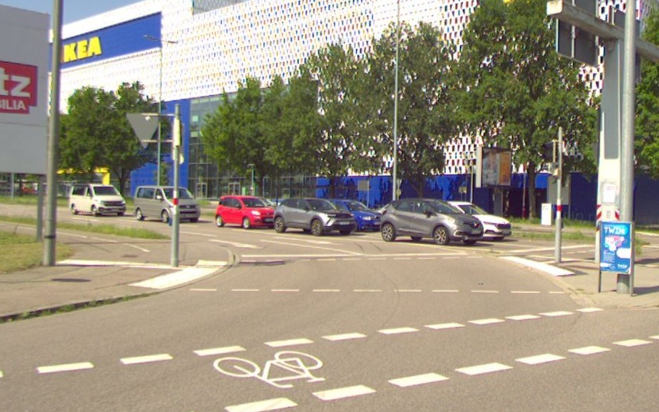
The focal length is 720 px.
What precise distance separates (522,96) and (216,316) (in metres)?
47.4

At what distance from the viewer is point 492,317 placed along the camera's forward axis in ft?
30.9

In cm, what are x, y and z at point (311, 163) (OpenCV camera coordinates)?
(-163, -410, 7156)

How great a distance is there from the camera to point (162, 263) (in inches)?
655

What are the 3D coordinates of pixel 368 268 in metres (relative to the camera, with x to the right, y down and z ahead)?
(0.92, 1.37, 16.43)

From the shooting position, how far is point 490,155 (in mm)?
50816

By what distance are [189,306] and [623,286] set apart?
7.44 meters

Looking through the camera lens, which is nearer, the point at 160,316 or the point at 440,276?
the point at 160,316

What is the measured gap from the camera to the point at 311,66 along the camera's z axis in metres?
76.7

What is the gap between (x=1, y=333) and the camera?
8.45 meters

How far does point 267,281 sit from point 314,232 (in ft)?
53.5

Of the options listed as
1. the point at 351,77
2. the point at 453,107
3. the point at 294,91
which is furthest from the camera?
the point at 351,77

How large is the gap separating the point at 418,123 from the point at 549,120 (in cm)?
1183

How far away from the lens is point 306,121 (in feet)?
229

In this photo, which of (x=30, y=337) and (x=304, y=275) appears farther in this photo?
(x=304, y=275)

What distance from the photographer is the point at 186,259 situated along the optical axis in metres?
18.0

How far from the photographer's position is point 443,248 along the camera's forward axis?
883 inches

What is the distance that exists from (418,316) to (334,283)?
4207mm

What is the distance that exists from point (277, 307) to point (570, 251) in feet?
46.8

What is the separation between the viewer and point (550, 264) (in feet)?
57.1

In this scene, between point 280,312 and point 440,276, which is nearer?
point 280,312

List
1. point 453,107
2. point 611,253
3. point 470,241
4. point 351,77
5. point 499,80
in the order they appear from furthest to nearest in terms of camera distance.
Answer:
1. point 351,77
2. point 453,107
3. point 499,80
4. point 470,241
5. point 611,253

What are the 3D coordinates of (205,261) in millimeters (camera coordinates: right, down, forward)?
(-2971, 1304, 17950)
